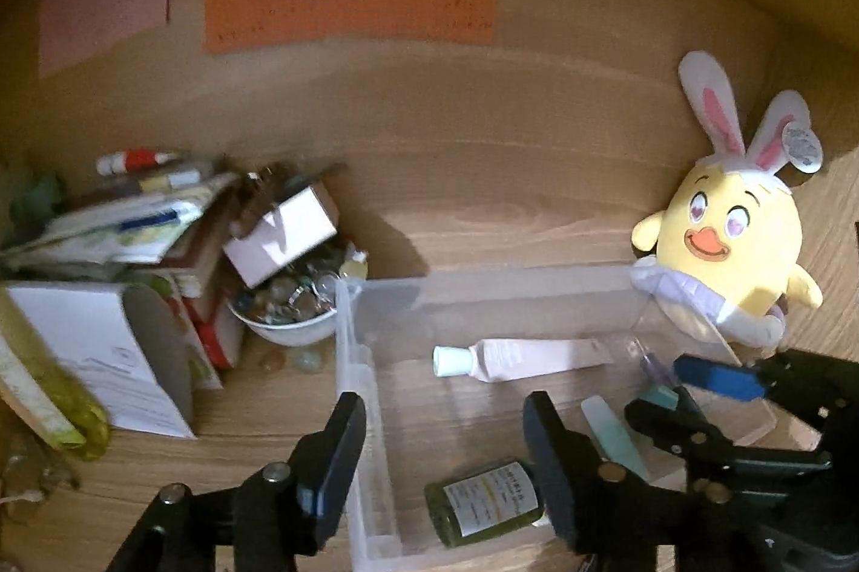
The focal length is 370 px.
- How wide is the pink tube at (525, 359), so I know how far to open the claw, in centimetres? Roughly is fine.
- 3 cm
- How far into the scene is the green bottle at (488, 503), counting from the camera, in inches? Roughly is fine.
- 6 in
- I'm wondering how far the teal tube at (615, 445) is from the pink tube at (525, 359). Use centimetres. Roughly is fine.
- 9 cm
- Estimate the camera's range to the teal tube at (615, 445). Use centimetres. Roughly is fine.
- 22 cm
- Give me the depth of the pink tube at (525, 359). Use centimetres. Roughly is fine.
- 27 cm
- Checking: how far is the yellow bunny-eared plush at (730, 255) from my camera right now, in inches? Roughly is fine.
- 10 in
